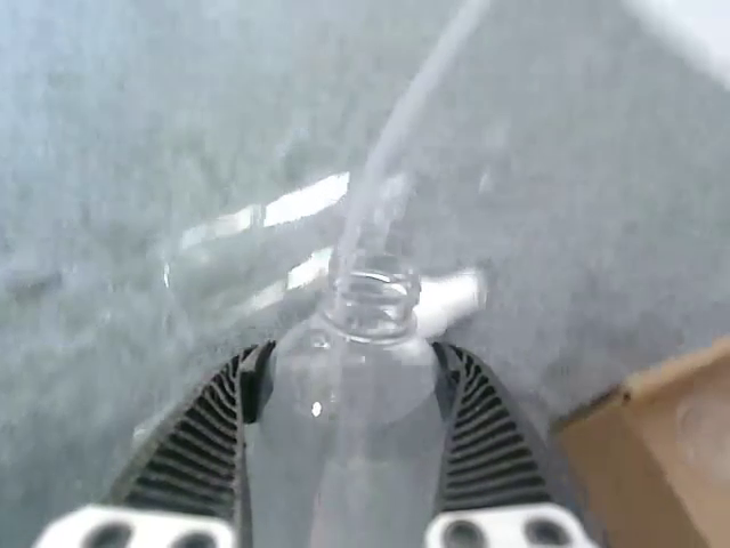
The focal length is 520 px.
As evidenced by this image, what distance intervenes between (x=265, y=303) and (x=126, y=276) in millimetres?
62

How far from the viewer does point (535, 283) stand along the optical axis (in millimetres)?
253

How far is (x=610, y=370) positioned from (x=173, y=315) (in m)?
0.19

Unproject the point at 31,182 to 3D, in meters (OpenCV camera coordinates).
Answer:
(-0.155, -0.042, 0.245)

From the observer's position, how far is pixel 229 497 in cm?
8.1

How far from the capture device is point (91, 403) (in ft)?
0.65

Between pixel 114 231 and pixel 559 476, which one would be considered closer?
pixel 559 476

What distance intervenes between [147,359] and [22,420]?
47 millimetres

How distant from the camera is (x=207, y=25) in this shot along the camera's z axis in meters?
0.32

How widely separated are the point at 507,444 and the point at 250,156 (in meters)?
0.21

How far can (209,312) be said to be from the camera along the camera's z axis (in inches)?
8.75

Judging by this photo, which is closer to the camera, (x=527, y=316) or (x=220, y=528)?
(x=220, y=528)

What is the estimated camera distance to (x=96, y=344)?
210 millimetres

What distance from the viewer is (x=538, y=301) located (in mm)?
248

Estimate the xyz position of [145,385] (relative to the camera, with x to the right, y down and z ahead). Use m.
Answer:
(-0.085, 0.045, 0.204)

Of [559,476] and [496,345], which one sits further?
[496,345]

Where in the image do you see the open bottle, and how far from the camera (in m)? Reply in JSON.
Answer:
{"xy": [348, 412], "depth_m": 0.126}

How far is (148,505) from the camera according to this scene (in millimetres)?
78
